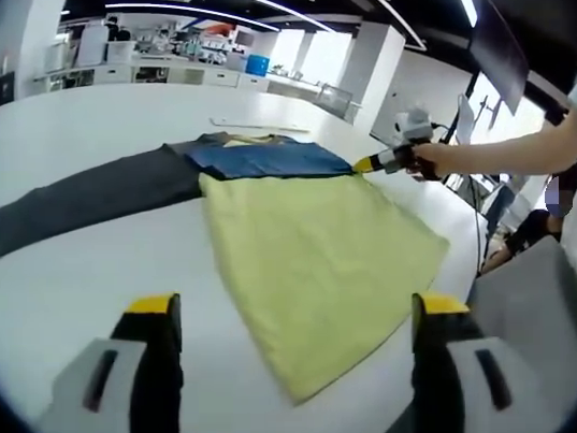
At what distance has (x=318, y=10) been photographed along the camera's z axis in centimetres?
361.7

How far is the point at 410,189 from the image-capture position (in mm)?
520

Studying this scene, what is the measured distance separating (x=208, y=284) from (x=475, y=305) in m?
0.355

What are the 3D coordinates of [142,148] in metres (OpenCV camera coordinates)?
(-0.241, -0.106, 0.303)

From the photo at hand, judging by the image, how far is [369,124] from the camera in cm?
440.0

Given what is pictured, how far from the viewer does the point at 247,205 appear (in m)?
0.264

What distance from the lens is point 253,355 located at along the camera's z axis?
13.7 centimetres

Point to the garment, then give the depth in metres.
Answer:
(317,250), 0.241 metres

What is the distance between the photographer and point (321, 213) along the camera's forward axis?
11.90 inches

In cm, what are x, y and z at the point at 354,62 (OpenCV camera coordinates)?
(135.7, -317.2, 376.6)

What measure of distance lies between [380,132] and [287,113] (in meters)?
4.904

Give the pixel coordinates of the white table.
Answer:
(70, 293)

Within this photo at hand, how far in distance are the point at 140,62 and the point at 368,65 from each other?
157.09 inches

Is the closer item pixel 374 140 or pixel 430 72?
pixel 374 140

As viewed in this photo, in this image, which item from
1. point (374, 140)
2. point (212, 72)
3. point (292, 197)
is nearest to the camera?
point (292, 197)

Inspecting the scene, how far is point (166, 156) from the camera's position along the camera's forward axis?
301 millimetres

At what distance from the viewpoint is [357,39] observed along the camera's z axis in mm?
3527

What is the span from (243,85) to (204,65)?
696 millimetres

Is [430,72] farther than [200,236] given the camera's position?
Yes
